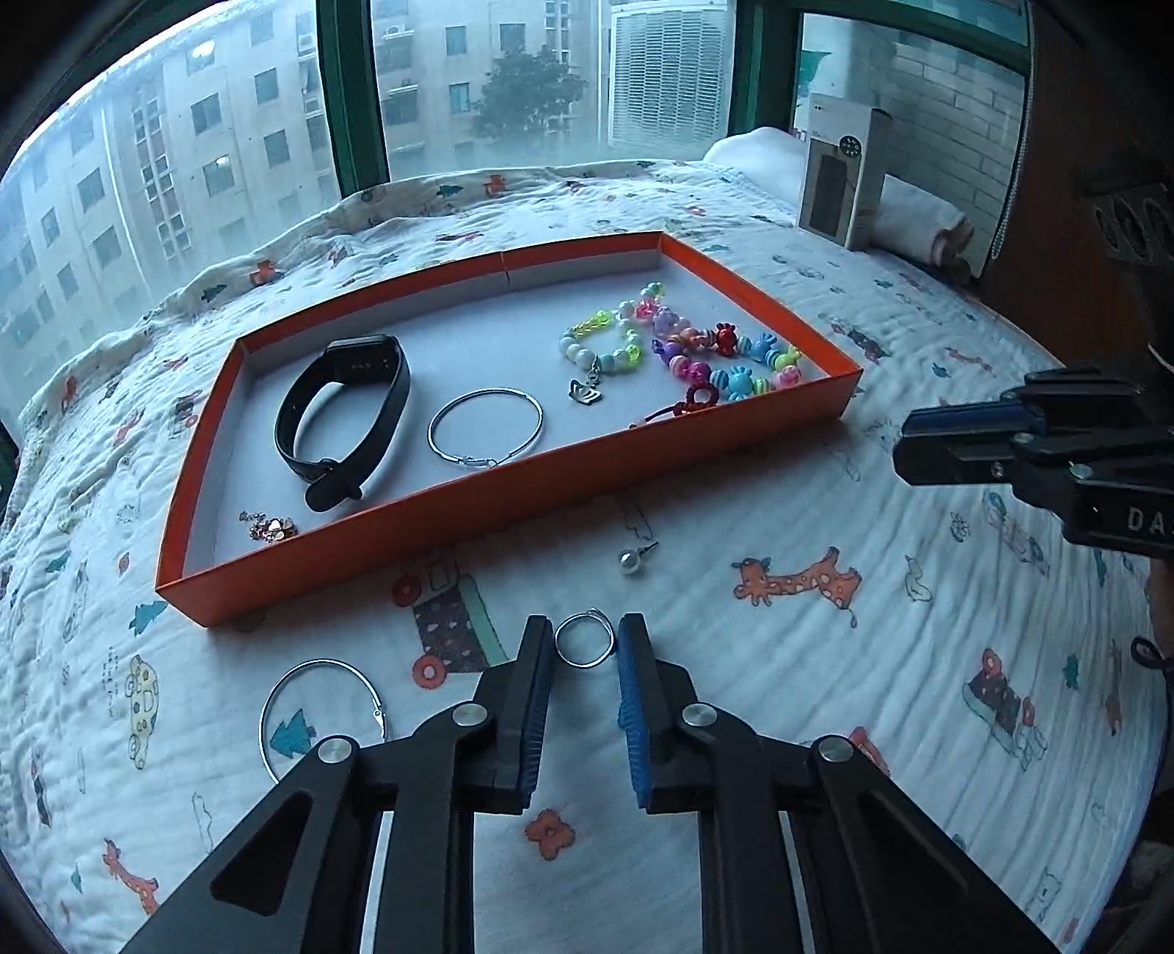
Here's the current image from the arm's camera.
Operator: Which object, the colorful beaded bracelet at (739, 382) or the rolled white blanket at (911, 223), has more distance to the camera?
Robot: the rolled white blanket
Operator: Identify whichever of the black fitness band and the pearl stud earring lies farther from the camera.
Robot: the black fitness band
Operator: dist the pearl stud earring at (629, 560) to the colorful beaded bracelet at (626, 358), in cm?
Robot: 11.1 cm
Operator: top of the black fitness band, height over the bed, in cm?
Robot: 2.3 cm
